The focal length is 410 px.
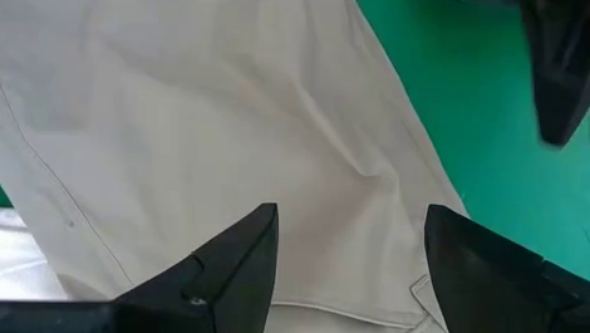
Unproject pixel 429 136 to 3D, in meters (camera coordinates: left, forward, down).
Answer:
(-0.099, 0.297, -0.022)

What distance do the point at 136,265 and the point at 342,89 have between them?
0.183 metres

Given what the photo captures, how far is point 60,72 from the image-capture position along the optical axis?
0.276 meters

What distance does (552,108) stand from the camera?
0.189 m

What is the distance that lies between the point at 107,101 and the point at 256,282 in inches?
9.33

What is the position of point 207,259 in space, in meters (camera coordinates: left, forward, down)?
(0.016, 0.074, 0.017)

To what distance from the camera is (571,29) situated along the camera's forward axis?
0.171 metres

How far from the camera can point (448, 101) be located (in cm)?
30.0

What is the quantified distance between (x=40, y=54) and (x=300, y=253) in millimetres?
224

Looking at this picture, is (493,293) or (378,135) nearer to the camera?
(493,293)

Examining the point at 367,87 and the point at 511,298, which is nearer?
the point at 511,298

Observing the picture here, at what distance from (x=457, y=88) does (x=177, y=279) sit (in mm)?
285

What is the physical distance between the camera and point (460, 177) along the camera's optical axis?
0.295m

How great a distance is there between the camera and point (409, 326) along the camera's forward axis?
27.9 cm

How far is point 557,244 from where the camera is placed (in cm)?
29.8

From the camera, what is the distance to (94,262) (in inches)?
10.17

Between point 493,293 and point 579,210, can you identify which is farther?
point 579,210

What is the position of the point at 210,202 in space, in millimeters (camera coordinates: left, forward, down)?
(57, 275, 24)

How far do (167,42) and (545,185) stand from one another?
29.6cm

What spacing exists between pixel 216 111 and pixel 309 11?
0.099m

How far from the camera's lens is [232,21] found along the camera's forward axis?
28.8 cm
